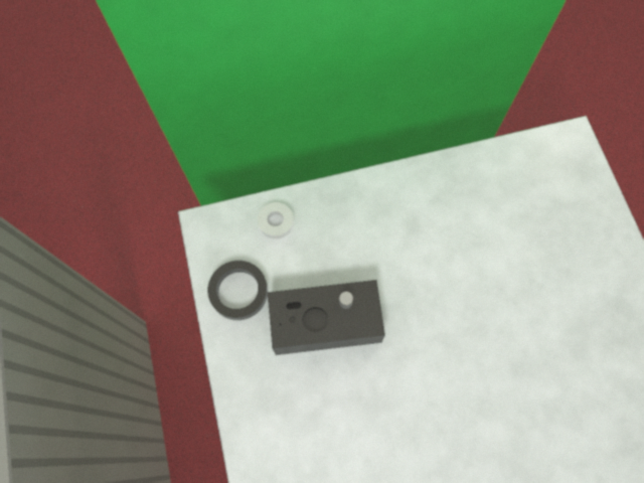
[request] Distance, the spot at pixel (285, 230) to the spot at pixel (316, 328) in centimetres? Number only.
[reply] 21.0
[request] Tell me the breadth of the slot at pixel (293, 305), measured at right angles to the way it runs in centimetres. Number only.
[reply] 1.3
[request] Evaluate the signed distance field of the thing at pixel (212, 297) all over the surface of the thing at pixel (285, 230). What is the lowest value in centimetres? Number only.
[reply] 6.5
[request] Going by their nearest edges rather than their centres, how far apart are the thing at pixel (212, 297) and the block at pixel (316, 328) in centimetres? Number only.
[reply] 0.9
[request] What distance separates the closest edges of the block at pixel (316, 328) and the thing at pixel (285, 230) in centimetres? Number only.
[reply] 12.3
